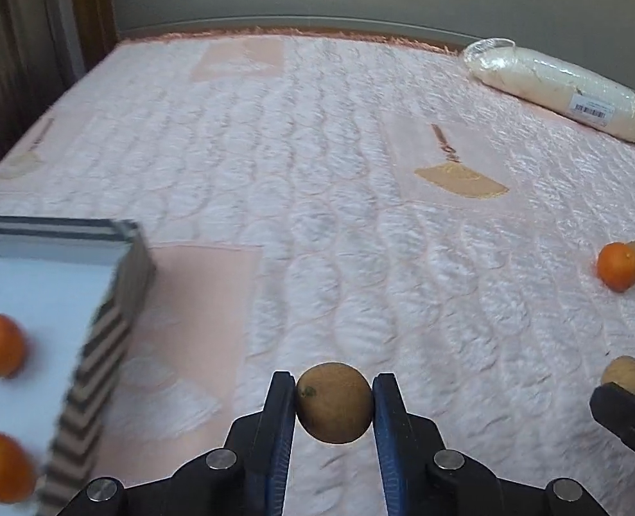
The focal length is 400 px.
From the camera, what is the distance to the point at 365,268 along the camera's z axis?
219mm

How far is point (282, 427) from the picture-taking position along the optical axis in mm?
90

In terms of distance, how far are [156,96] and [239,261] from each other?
0.828ft

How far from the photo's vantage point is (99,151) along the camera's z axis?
293 millimetres

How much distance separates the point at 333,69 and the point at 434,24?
356 millimetres

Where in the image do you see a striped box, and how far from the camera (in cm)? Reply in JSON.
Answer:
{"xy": [35, 228], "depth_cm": 19.1}

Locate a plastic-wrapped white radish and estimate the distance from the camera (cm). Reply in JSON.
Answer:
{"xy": [568, 92], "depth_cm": 36.6}

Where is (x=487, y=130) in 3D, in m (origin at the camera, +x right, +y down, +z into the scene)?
(0.164, -0.128, 0.349)

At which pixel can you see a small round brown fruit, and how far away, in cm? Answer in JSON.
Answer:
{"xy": [335, 413], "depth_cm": 10.3}

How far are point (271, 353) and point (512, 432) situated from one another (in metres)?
0.121

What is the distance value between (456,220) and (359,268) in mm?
85

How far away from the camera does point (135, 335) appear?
182 millimetres

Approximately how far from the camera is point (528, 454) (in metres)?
0.149

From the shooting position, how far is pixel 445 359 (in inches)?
7.21

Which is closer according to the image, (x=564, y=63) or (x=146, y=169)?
(x=146, y=169)

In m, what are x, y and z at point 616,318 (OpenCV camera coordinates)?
(0.198, 0.035, 0.205)

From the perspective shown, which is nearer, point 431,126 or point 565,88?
point 431,126

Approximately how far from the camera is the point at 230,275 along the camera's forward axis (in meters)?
0.211

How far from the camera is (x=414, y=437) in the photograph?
3.32 inches

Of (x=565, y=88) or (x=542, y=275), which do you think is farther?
(x=565, y=88)
